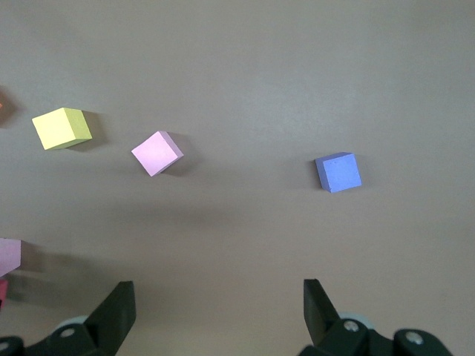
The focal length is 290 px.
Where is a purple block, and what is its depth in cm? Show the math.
Location: (337, 171)
Edges: (319, 177), (358, 167)
Apparent size = sqrt((358 - 319)^2 + (177 - 167)^2) = 40 px
True size: about 7.3 cm
Depth = focal length * true size / apparent size = 290 * 7.3 / 40 = 52.9 cm
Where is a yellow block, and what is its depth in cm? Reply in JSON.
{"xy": [61, 127], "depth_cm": 51.4}
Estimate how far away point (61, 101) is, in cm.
56.8
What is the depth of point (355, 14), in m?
0.536
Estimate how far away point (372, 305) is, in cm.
62.0
